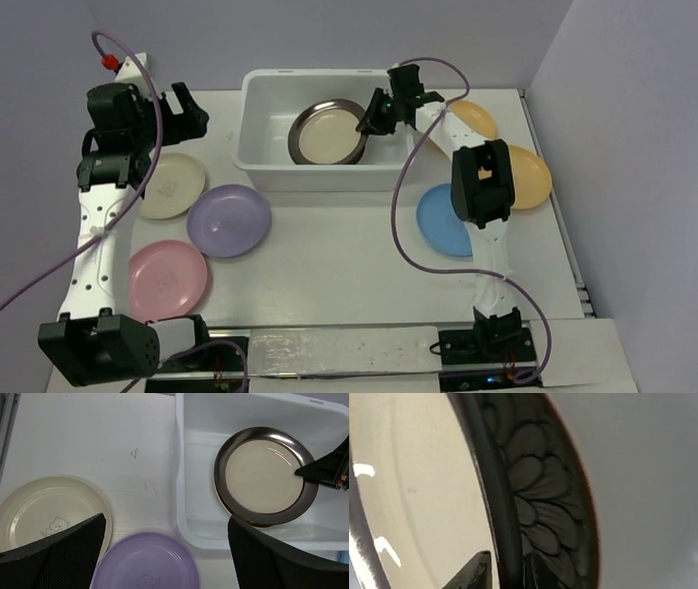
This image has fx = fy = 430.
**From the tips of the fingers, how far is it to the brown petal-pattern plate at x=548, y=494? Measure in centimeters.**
5.9 centimeters

